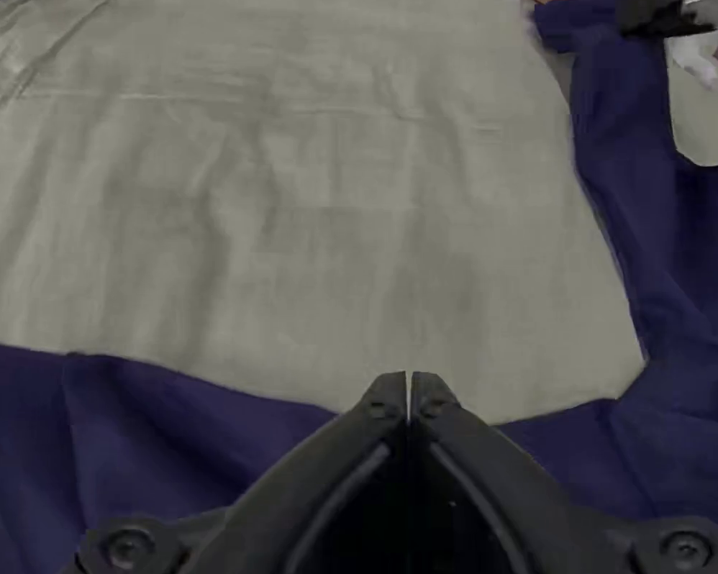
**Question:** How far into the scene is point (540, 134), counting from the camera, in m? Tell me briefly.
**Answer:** The camera is separated from point (540, 134) by 0.279 m.

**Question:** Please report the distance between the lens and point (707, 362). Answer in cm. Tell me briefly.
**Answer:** The estimated depth of point (707, 362) from the camera is 18.2 cm.

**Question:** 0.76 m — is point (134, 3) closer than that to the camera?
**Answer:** Yes.

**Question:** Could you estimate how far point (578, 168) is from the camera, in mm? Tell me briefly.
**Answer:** From where the picture was taken, point (578, 168) is about 261 mm away.

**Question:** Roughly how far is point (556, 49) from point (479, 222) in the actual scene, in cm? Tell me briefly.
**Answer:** The straight-line distance between point (556, 49) and point (479, 222) is 31.1 cm.

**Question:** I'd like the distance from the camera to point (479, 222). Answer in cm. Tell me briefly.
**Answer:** From the viewpoint of this photo, point (479, 222) is 22.6 cm away.

